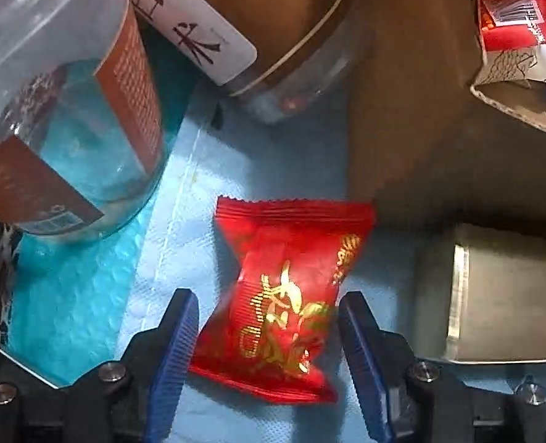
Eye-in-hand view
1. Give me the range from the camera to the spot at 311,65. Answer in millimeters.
~113 mm
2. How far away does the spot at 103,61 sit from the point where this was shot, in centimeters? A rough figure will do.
~8 cm
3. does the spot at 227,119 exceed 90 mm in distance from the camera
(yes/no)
Yes
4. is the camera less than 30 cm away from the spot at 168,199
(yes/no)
Yes
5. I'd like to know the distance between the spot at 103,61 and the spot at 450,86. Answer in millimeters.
~78 mm
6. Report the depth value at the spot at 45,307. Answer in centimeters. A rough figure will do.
~13 cm
